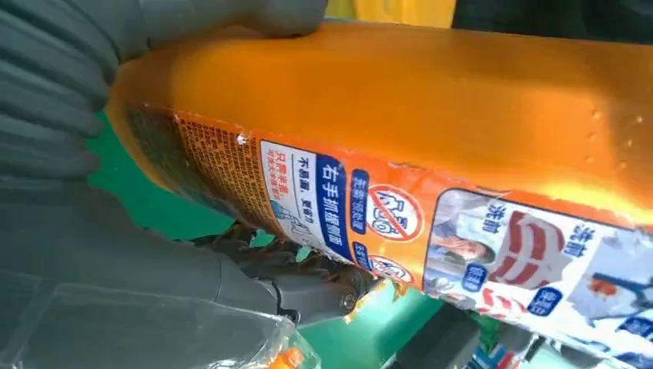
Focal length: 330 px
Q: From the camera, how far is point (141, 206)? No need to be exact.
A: 0.22 m
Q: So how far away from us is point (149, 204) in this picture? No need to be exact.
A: 0.22 m
